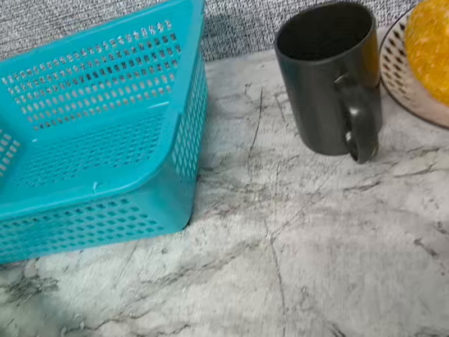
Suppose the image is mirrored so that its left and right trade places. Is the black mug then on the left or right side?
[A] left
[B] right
A
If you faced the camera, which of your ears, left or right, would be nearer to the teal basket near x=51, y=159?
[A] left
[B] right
B
